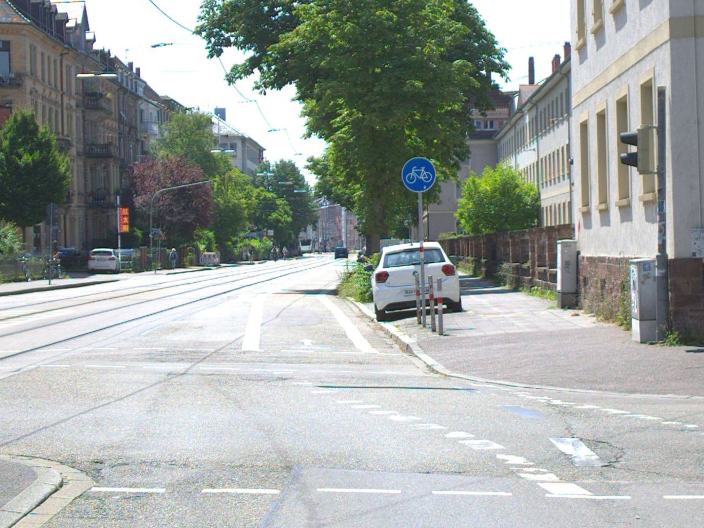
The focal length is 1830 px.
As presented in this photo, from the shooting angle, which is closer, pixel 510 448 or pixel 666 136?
pixel 510 448

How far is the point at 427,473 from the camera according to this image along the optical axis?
1234 centimetres

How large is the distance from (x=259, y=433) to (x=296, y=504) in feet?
12.0

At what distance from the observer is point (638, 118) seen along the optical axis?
28533 mm

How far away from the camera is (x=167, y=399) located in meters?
18.0

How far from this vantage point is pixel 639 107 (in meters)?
28.5

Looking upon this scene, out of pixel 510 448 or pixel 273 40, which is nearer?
pixel 510 448

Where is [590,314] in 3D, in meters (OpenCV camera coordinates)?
(4.18, 0.88, 31.99)

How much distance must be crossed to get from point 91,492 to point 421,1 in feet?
137

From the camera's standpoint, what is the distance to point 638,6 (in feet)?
90.2

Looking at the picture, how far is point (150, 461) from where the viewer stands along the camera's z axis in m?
12.4

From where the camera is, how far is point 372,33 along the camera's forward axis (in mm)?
51033

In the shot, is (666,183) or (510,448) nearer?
(510,448)

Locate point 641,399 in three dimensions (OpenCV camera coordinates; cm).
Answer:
(296, 137, 1865)

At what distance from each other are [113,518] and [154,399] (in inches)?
307

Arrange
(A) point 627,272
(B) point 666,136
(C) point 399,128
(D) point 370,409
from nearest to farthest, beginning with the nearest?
(D) point 370,409
(B) point 666,136
(A) point 627,272
(C) point 399,128

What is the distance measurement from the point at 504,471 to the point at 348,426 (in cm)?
317

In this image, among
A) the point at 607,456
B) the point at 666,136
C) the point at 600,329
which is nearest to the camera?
the point at 607,456

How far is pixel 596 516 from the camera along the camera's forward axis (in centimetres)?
1049

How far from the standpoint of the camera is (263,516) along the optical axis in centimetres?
1035

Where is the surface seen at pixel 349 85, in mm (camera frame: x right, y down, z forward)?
(-61, -5032, 51708)

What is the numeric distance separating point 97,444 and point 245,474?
192 cm

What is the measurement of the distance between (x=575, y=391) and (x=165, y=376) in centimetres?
474
